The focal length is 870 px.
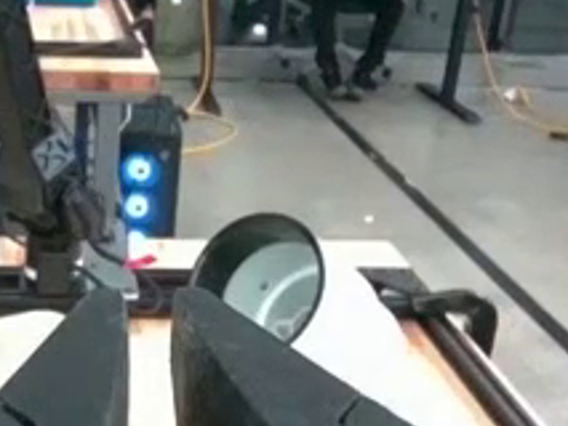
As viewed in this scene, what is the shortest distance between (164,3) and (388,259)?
3088 millimetres

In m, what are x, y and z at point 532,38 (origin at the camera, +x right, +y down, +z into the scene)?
(1.213, -0.891, 4.780)

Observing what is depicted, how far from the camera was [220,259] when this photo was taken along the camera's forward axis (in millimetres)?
649

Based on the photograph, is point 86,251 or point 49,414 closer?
point 49,414

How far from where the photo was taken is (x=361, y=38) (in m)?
4.467

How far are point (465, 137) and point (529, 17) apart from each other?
3.303ft

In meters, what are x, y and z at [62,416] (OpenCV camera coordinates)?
(-0.018, 0.017, 0.070)

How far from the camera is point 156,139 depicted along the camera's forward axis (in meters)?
2.414

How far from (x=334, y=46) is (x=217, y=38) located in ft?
1.803

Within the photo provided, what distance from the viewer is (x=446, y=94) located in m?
4.536

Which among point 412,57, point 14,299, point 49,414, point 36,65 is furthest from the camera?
point 412,57

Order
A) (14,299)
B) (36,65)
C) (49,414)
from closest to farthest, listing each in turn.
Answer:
(49,414)
(36,65)
(14,299)

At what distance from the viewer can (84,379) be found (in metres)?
0.078

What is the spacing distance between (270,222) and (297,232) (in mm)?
22

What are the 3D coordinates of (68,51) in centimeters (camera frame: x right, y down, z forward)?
(-45.0, -33.7, 176.2)

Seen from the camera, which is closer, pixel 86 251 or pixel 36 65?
pixel 36 65

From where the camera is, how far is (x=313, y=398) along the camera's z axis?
79 millimetres

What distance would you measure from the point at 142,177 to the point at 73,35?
60.6 centimetres

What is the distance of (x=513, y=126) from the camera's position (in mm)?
4361

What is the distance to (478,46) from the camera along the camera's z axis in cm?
477.6

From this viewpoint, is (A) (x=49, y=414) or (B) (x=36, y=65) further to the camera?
(B) (x=36, y=65)

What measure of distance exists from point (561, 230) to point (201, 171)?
124.9 cm

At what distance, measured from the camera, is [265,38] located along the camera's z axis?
14.860ft
